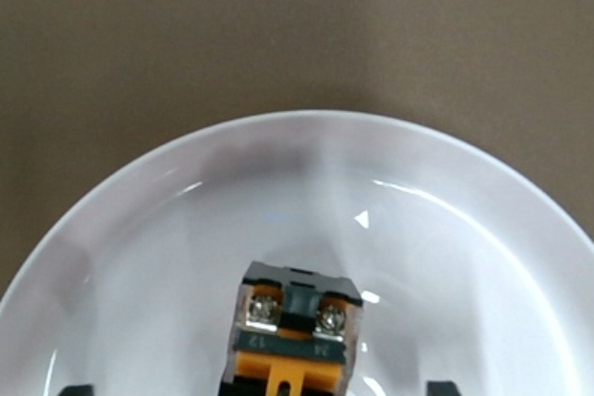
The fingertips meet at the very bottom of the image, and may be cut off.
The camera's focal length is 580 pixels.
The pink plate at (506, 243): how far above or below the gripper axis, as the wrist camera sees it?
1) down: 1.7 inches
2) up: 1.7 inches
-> 2) up: 1.7 inches
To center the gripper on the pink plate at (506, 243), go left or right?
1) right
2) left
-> 1) right
